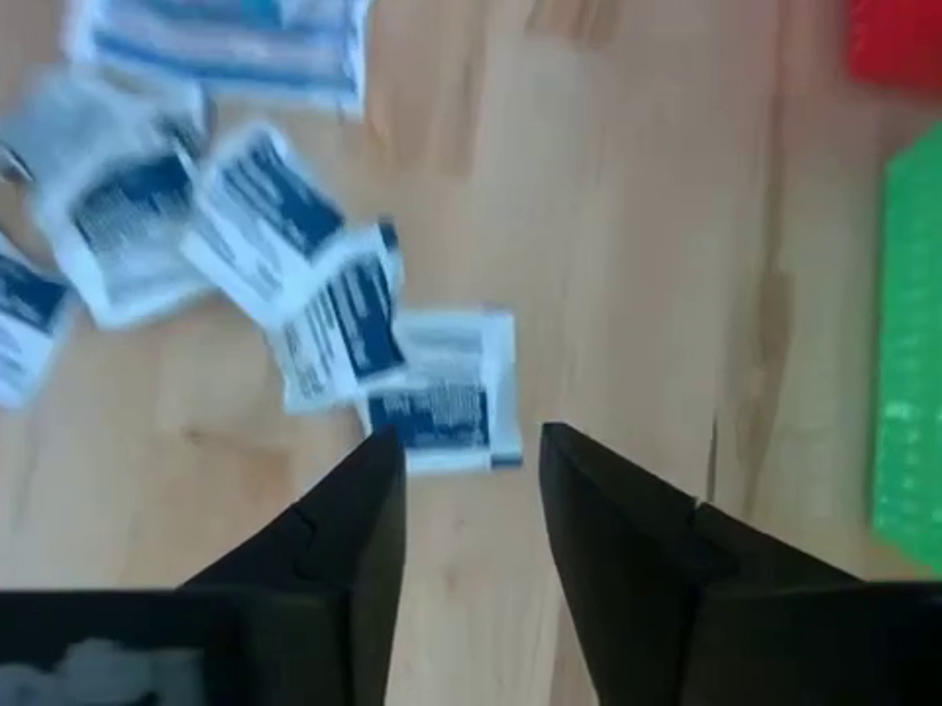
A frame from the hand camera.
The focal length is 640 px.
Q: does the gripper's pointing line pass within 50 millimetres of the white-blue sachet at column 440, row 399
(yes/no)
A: yes
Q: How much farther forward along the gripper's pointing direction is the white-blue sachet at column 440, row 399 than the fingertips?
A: 85 millimetres
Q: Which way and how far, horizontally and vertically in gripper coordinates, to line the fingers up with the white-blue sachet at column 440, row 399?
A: 7 millimetres to the left, 27 millimetres down
